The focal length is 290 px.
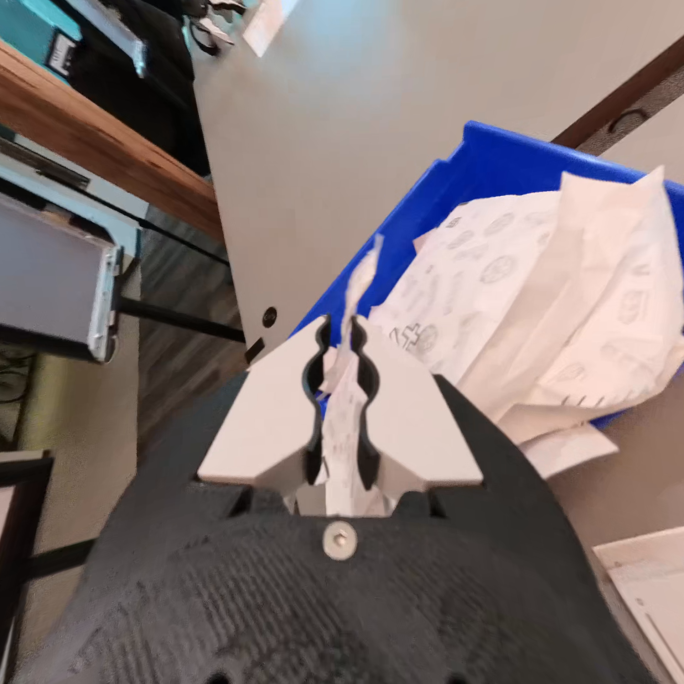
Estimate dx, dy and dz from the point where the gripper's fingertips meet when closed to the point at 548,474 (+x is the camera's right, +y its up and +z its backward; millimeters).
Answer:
(90, -72, 28)

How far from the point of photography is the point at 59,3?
0.647 m

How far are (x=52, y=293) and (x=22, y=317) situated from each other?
6.1cm

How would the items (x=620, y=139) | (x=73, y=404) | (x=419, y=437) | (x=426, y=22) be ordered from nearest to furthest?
1. (x=419, y=437)
2. (x=620, y=139)
3. (x=426, y=22)
4. (x=73, y=404)

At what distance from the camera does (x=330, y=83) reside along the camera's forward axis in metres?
0.508

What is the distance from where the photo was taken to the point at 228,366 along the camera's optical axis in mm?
1807

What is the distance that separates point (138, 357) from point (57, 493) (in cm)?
199.7

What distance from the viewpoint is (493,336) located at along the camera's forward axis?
130 millimetres

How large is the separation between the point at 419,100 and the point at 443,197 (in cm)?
20.9

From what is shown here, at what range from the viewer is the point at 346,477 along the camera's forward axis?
0.661 feet

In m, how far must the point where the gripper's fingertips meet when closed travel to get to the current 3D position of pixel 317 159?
0.439

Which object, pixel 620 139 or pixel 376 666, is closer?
pixel 376 666

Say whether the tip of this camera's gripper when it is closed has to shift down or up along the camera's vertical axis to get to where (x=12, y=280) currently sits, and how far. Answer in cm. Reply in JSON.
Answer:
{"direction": "up", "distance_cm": 5.1}

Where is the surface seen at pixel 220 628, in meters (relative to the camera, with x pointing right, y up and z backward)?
(-0.017, -0.040, -0.041)

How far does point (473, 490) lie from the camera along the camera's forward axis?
0.062m

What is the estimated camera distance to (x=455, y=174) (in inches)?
10.18

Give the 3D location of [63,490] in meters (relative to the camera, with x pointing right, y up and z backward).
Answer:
(-2.961, -1.580, -3.056)

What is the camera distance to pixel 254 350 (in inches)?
17.91

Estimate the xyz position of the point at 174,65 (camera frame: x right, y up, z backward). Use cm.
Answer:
(-65.5, 108.0, -112.2)

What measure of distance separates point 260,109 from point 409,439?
2.714 ft

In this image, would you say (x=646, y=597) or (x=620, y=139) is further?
(x=620, y=139)

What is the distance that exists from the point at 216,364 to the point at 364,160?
175.4 cm

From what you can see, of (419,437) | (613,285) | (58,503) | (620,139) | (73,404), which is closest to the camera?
(419,437)

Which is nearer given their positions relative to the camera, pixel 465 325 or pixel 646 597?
pixel 465 325

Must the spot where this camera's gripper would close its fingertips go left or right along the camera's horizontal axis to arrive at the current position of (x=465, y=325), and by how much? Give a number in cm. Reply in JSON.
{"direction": "right", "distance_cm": 6.2}

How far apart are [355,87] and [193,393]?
6.534 ft

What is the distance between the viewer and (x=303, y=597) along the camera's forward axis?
0.043m
